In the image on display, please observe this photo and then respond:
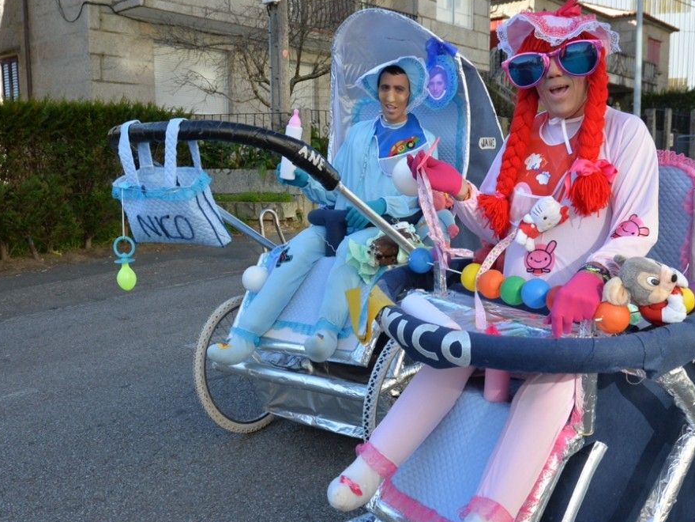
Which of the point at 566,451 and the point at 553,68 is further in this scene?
the point at 553,68

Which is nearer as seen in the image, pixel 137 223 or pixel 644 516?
pixel 644 516

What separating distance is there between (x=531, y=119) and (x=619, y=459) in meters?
1.32

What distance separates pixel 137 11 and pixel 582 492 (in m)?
14.3

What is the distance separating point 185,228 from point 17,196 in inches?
256

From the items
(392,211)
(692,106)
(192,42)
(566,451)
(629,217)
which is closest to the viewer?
(566,451)

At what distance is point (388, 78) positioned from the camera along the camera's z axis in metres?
3.97

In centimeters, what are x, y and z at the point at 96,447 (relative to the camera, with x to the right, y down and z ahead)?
(-125, 93, 383)

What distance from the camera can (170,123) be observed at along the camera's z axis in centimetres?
274

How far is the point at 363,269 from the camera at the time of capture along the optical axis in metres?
3.53

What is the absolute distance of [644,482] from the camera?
7.09 ft

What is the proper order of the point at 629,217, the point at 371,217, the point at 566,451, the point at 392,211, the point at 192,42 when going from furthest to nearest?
the point at 192,42
the point at 392,211
the point at 371,217
the point at 629,217
the point at 566,451

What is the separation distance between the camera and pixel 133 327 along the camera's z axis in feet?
20.5

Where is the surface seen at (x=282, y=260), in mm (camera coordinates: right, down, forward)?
(-323, -1, 3776)

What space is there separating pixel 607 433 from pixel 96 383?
142 inches

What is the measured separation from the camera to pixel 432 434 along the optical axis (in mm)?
2309

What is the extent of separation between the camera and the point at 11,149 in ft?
28.8

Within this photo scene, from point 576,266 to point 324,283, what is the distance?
1.48m

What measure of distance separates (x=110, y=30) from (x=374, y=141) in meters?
12.1

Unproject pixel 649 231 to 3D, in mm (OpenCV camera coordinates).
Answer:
(965, -95, 2349)

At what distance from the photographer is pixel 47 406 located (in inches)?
176

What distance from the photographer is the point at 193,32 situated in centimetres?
1561
